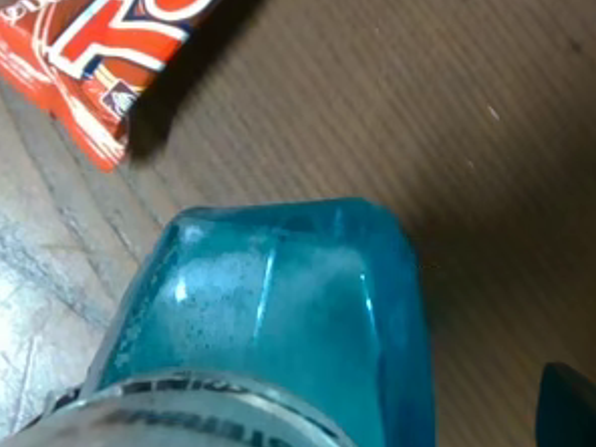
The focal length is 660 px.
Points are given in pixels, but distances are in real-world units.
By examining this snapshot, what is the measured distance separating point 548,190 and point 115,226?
132 mm

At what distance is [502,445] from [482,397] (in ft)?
0.051

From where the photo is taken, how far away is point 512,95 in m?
0.202

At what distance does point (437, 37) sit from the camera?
202mm

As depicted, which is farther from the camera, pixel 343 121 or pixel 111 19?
pixel 343 121

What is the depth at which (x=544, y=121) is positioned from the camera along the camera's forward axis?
203mm

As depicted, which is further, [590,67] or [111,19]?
[590,67]

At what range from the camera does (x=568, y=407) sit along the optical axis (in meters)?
0.086

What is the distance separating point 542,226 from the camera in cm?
20.1

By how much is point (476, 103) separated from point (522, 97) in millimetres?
15

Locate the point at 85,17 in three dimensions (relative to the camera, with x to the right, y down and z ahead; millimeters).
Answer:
(-57, -55, 172)

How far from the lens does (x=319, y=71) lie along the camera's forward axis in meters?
0.199

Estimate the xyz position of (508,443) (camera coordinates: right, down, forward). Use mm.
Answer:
(63, 66, 198)

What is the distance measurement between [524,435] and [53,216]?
0.155 m

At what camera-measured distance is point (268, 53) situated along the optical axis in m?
0.198

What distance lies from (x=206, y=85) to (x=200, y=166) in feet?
0.081

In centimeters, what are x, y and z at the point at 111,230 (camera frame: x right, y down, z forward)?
(-5.5, 0.2, 19.3)

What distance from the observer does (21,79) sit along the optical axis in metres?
0.173

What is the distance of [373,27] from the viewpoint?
200 mm

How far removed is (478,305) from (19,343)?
0.136 m
